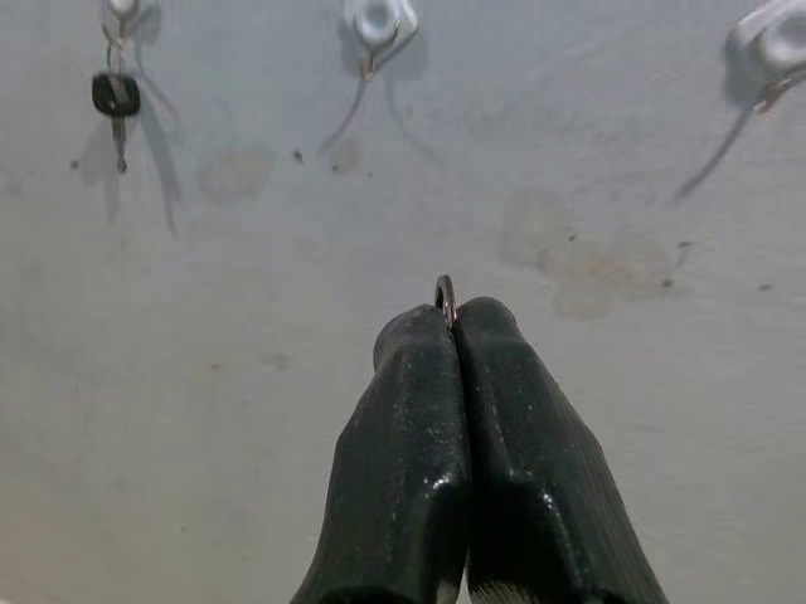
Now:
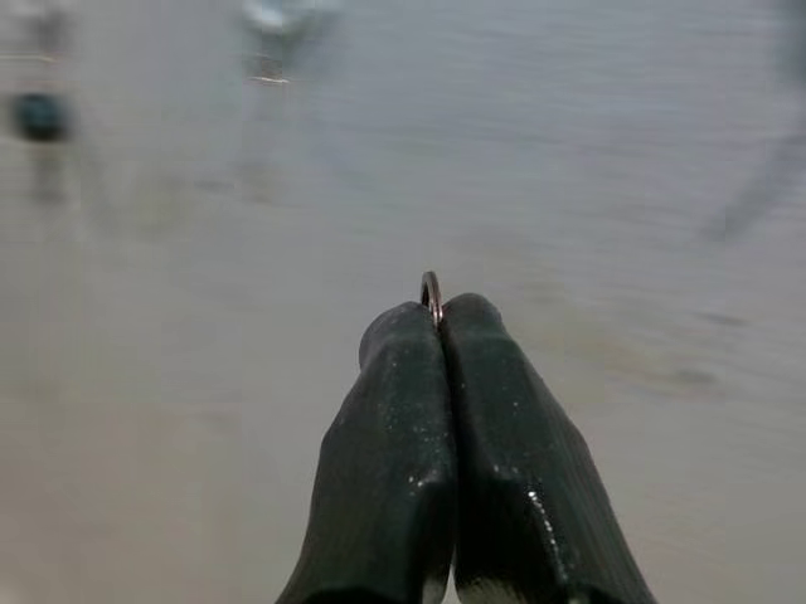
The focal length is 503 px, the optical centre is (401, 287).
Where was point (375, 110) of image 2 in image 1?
[452, 106]
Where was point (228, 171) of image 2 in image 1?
[313, 147]
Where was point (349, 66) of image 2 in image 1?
[434, 74]
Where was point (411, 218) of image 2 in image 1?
[474, 183]
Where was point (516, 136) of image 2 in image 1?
[556, 128]
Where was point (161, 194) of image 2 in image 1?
[239, 165]
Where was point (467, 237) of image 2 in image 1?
[517, 196]
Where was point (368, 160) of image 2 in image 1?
[443, 141]
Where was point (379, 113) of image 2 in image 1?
[455, 109]
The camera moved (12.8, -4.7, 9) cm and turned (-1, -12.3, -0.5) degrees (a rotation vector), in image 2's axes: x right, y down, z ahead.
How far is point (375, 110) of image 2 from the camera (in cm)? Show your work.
Match in image 1: (452, 106)
Lens distortion: small
Without the rotation = (452, 106) rotated by (1, 12.3, 0.5) degrees = (568, 88)
Parallax in x = 568 - 375 = 193 px
Pixels from centre = 568 - 401 = 167 px
Depth = (focal length * move right - pixels from centre * move ahead) / parallax = (503 * 12.8 - 167 * 9) / 193 = (6438.4 - 1503) / 193 = 4935.4 / 193 = 25.6 cm
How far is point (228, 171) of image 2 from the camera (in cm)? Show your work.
Match in image 1: (313, 147)
Lens distortion: small
Without the rotation = (313, 147) rotated by (1, 12.3, 0.5) degrees = (423, 139)
Parallax in x = 423 - 228 = 195 px
Pixels from centre = 423 - 401 = 22 px
Depth = (focal length * move right - pixels from centre * move ahead) / parallax = (503 * 12.8 - 22 * 9) / 195 = (6438.4 - 198) / 195 = 6240.4 / 195 = 32.0 cm
